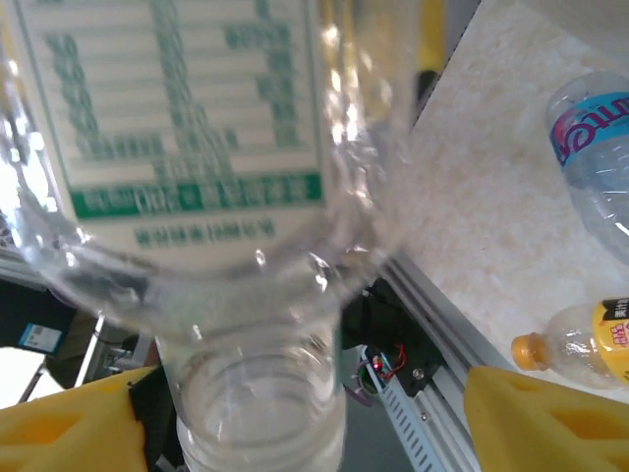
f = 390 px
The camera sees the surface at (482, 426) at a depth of 8.8 cm.
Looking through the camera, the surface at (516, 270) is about 41.2 cm away.
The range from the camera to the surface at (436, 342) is 48.3 cm.
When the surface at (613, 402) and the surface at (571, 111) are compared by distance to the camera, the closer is the surface at (613, 402).
